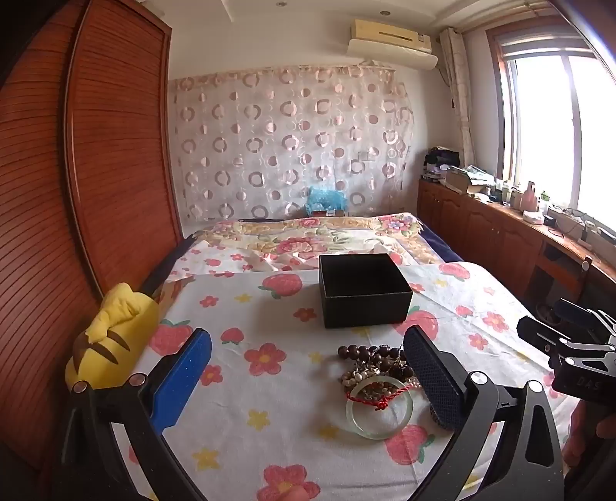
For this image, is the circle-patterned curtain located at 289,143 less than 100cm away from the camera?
Nope.
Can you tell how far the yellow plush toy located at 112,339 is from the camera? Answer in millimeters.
383
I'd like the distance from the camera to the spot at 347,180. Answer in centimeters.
212.2
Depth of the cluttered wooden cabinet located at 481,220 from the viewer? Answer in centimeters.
133.1
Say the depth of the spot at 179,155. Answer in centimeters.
183.7
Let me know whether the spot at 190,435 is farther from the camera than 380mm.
Nope.
